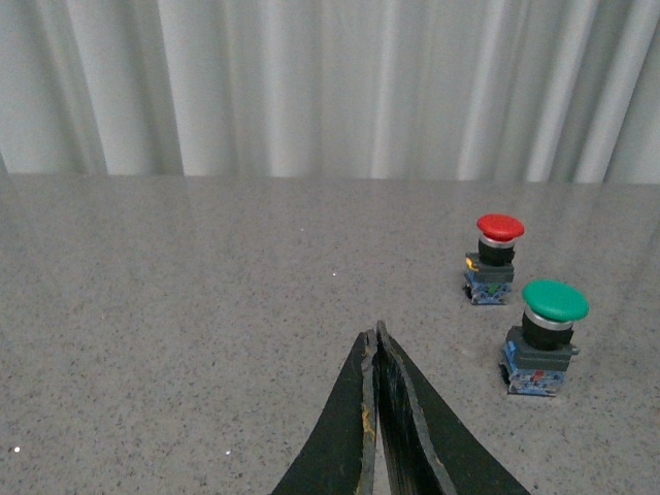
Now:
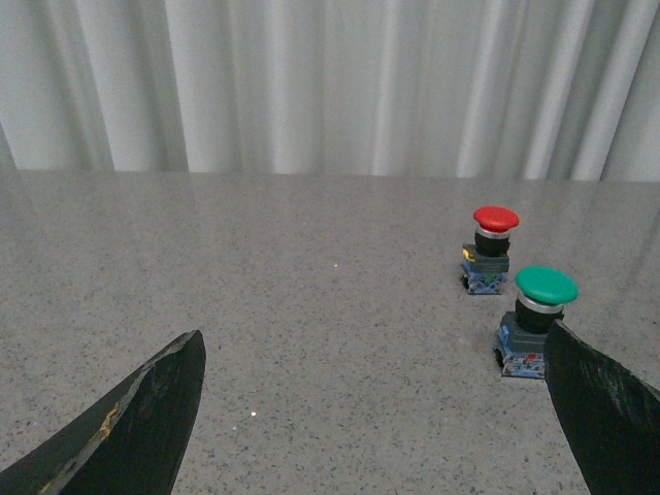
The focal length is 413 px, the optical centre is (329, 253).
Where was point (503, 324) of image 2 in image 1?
[509, 339]
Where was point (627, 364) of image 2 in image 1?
[638, 380]
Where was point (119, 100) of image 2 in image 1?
[111, 102]
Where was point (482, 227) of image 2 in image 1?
[486, 236]
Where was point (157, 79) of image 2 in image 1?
[151, 81]
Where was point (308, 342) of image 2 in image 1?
[306, 358]
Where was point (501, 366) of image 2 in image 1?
[507, 383]
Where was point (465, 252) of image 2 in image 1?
[468, 261]
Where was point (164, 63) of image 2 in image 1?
[158, 64]
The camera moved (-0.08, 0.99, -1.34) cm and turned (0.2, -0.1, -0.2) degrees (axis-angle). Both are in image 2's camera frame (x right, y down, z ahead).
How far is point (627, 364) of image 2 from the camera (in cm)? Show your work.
Same point in image 1: (638, 380)
Lens distortion: small
Corrected for the turn = (638, 380) rotated by (-0.2, 0.1, 0.2) degrees = (639, 383)
Shift in y = 383 - 364 = 19 px
Pixels from centre = 383 - 253 = 130 px
Depth = (focal length * move down - pixels from centre * move ahead) / shift = (413 * 0.99 - 130 * (-1.34)) / 19 = (408.87 - (-174.2)) / 19 = 583.07 / 19 = 30.7 cm
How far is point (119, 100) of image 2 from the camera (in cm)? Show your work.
Same point in image 1: (111, 102)
Lens distortion: small
Corrected for the turn = (111, 102) rotated by (-0.2, 0.1, 0.2) degrees = (113, 103)
Shift in x = 113 - 119 = -6 px, too small to triangulate
Depth by eye ~ 63.6 cm
